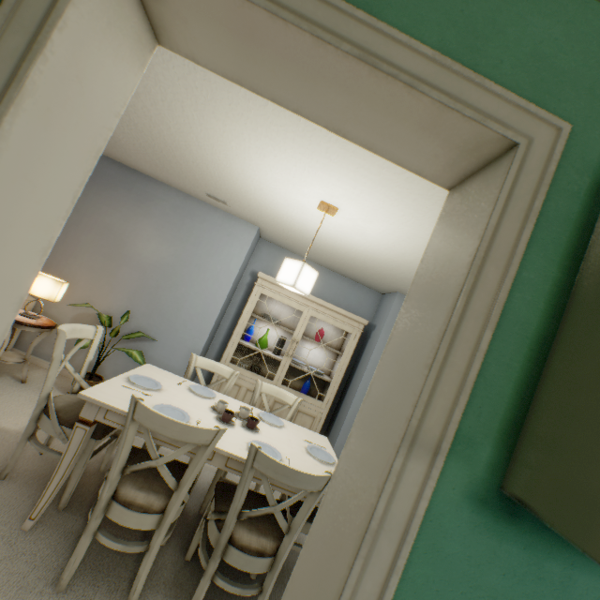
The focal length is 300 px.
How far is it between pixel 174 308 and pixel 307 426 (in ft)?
7.06

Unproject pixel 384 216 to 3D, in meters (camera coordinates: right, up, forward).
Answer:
(0.58, 0.57, 2.04)

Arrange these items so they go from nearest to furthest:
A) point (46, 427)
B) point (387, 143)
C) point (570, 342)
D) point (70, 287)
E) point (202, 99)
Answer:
point (570, 342) < point (387, 143) < point (202, 99) < point (46, 427) < point (70, 287)

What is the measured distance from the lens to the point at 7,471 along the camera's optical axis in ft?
6.03

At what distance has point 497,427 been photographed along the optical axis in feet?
1.95

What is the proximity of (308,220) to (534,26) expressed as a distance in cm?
215

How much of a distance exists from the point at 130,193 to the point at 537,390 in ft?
13.5

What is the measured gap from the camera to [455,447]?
585mm

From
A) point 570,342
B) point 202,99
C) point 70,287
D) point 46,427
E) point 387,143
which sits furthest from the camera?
point 70,287

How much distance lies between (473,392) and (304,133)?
4.76 feet

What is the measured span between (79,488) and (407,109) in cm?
275

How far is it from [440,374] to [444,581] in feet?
1.30

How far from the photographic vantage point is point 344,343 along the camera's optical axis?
13.5 feet

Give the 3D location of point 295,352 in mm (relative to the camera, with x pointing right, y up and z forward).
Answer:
(-58, -711, 4102)

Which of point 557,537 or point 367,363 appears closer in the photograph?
point 557,537

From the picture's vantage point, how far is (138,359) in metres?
2.95

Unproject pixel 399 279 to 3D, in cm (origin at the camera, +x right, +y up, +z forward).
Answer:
(110, 22, 332)

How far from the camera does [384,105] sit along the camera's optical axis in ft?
2.15

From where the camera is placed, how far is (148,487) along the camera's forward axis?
1.58 meters

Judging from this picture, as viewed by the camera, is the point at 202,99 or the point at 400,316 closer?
the point at 400,316

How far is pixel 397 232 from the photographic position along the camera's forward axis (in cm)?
221

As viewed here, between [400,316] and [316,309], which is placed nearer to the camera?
[400,316]

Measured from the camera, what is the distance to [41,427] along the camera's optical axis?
1851 millimetres
